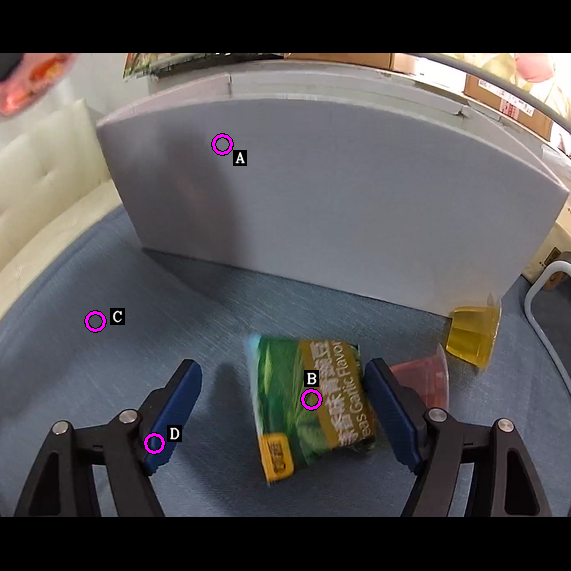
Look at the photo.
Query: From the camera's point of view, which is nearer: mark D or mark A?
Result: Mark D
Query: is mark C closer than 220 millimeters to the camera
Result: Yes
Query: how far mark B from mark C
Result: About 168 millimeters
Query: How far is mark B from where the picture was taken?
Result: About 97 millimeters
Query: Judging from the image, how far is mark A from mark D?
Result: About 129 millimeters
